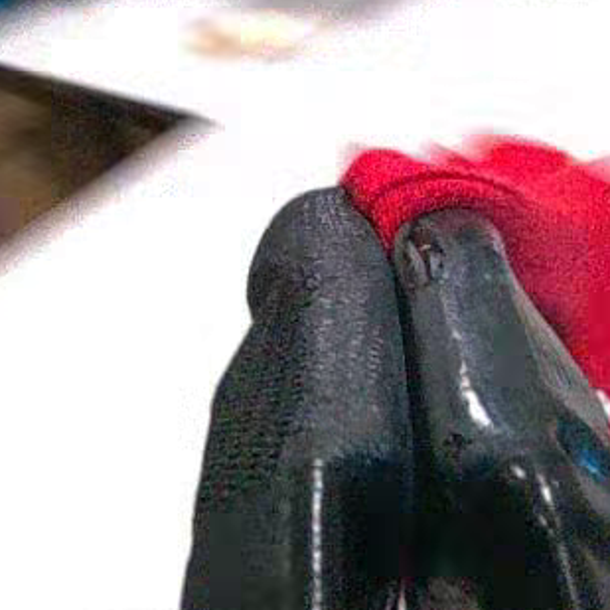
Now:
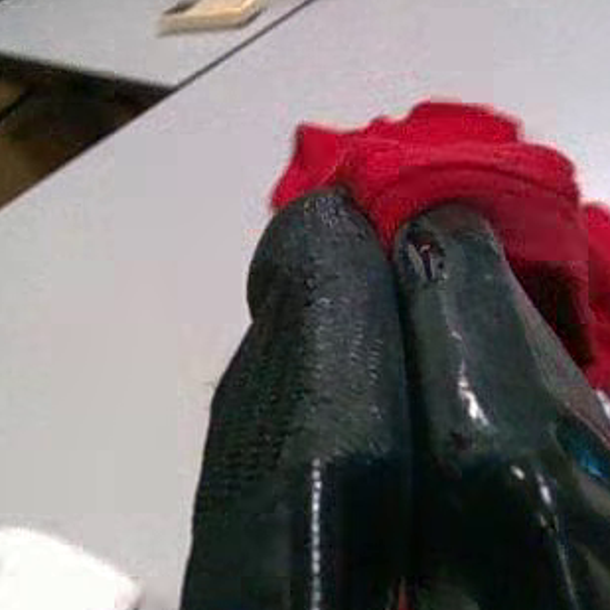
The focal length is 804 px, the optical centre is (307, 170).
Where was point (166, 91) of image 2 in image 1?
[191, 116]
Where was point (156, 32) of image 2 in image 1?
[182, 51]
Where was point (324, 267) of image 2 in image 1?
on the gripper
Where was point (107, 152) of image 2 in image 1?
[135, 180]
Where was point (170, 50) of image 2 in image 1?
[198, 71]
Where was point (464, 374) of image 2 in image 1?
on the gripper
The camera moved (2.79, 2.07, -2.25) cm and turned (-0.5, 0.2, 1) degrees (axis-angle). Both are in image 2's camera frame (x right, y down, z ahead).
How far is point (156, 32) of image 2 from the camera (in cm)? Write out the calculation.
Match in image 1: (182, 51)
Lens distortion: small
Corrected for the turn = (182, 51) rotated by (0.5, -0.2, -1) degrees = (177, 46)
Parallax in x = 177 - 156 = 21 px
Pixels from centre = 177 - 307 = -130 px
Depth = (focal length * move right - pixels from centre * move ahead) / parallax = (804 * 2.79 - (-130) * (-2.25)) / 21 = (2243.16 - 292.5) / 21 = 1950.66 / 21 = 92.9 cm
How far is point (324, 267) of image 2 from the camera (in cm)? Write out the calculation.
Match in image 1: it moves with the camera, so can't triangulate
Depth by eye: about 7.4 cm
